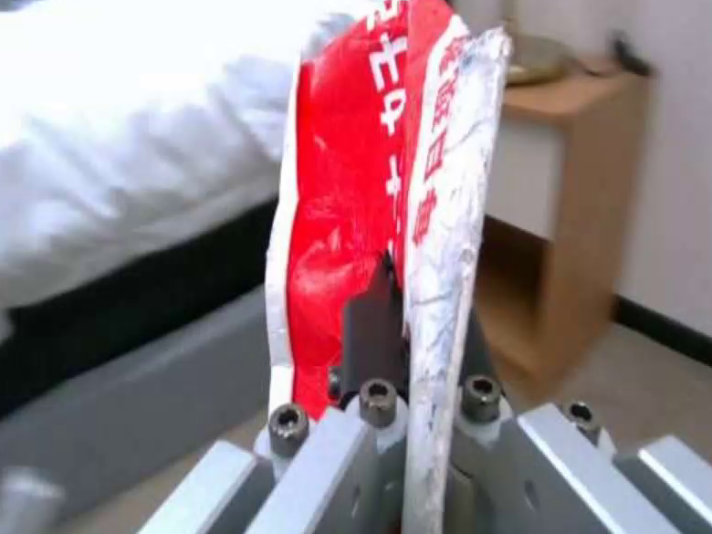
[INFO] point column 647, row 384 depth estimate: 88.5 centimeters.
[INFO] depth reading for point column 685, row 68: 82.0 centimeters.
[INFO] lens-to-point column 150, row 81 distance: 67.0 centimeters.
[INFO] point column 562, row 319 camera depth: 80.0 centimeters.
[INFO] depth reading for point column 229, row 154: 74.4 centimeters.
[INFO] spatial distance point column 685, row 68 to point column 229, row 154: 82.7 centimeters.
